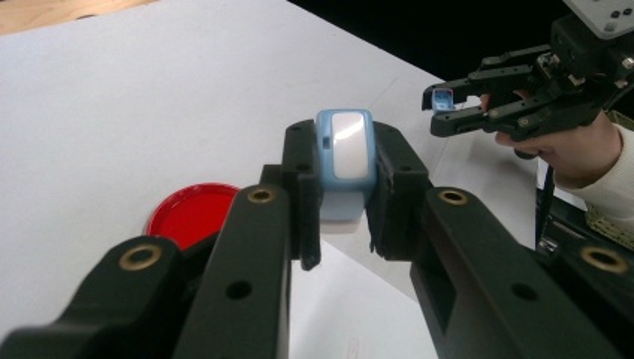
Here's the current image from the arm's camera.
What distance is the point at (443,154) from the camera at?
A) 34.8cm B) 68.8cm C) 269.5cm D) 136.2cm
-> A)
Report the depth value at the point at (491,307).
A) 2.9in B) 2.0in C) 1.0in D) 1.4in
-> B)
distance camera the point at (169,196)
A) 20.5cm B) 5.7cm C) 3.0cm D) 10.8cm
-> A)
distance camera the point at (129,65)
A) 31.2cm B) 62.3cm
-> A)
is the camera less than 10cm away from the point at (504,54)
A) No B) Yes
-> A)
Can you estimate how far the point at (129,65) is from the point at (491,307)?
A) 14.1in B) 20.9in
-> A)
